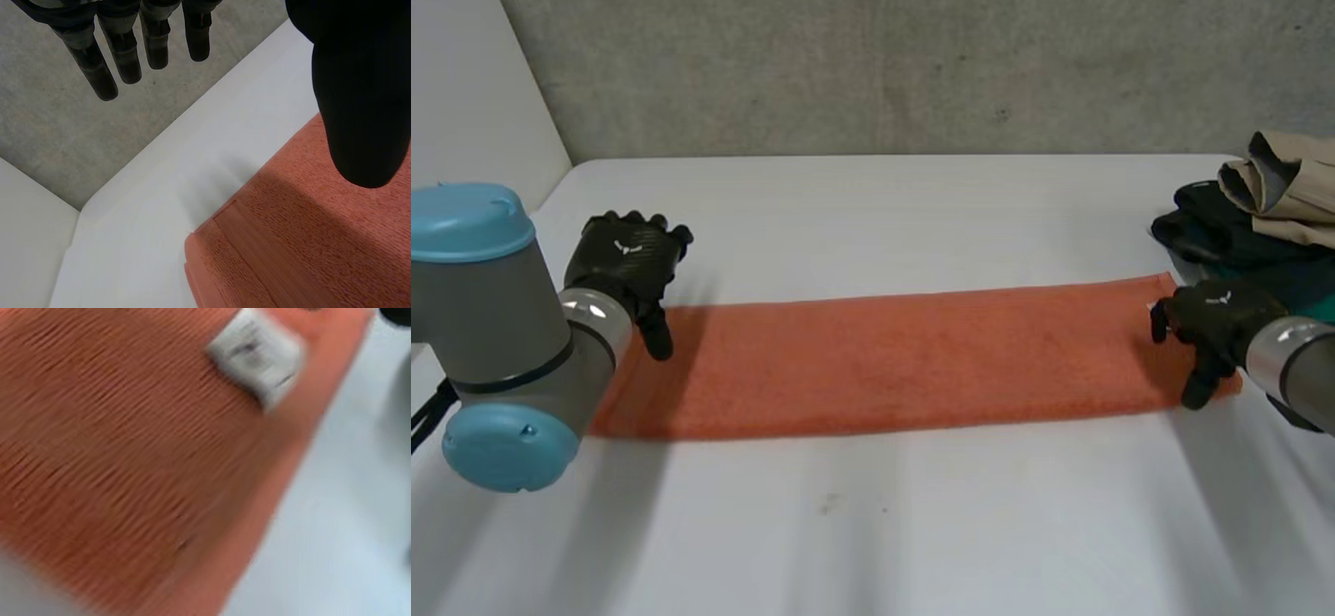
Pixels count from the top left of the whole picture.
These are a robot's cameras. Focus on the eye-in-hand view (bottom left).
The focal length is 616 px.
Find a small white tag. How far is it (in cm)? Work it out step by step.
Pixel: (254, 357)
Endpoints: (225, 325), (293, 382)
Apparent span = √((293 − 225)² + (382 − 325)²) = 89 px
Actual span ≈ 3.6 cm
Depth = focal length × actual span ÷ apparent span = 616 × 3.6 ÷ 89 = 24.9 cm
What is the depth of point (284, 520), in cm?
20.3
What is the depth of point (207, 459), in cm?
20.1
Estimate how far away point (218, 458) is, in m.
0.20
